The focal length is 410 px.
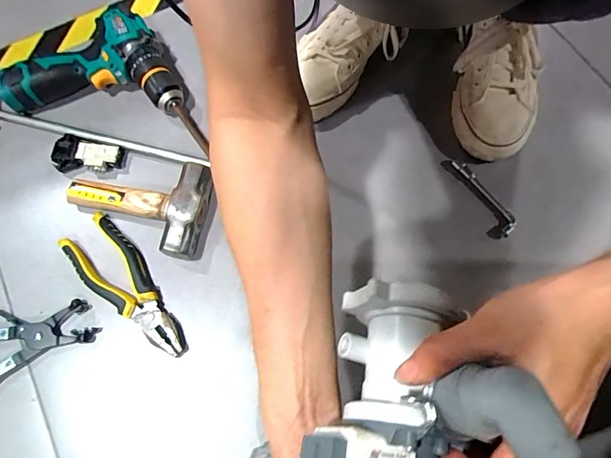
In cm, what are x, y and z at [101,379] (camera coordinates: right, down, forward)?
(-21.8, 16.1, 42.5)

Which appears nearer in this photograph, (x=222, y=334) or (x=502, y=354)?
(x=502, y=354)

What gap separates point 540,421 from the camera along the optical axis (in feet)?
0.630

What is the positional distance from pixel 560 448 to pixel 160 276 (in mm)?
393

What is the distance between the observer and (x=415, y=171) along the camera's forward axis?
1.704 feet

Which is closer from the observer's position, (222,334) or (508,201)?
(222,334)

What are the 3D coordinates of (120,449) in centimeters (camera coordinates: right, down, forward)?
(-18.7, 22.3, 40.4)

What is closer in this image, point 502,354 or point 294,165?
point 502,354

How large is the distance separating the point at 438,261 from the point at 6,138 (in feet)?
1.845

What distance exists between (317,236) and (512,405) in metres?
0.163

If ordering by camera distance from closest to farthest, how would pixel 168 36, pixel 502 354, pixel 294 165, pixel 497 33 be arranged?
pixel 502 354, pixel 294 165, pixel 497 33, pixel 168 36

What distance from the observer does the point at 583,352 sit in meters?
0.216

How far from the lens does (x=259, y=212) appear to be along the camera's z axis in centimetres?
29.6

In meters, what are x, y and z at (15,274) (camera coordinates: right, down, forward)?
(-0.332, 0.052, 0.448)

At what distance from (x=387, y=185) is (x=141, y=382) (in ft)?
1.187

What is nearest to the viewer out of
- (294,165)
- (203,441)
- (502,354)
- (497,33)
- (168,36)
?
(502,354)

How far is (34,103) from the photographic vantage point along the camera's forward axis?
19.46 inches

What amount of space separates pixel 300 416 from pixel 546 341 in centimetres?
16.6

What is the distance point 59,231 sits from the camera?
1.536ft

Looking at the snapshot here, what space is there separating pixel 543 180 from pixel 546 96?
120 millimetres

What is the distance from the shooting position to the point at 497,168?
52.5 centimetres

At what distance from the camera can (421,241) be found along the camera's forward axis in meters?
0.489

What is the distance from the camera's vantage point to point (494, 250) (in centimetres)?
48.8
